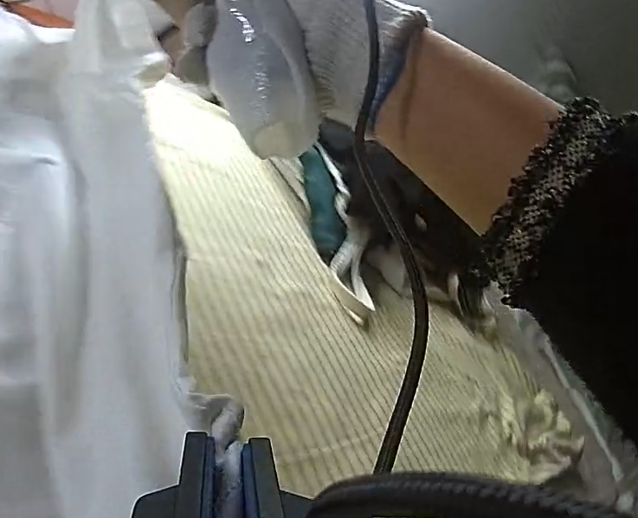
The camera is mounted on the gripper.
the spot at (194, 35) camera depth: 24.9 centimeters.
the spot at (210, 321) camera depth: 27.5 centimeters.
the spot at (480, 138) camera depth: 21.0 centimeters.
the spot at (146, 301) camera depth: 18.6 centimeters.
the spot at (477, 114) camera depth: 21.0 centimeters.
the spot at (247, 12) camera depth: 23.6 centimeters.
the spot at (252, 110) depth value: 24.1 centimeters.
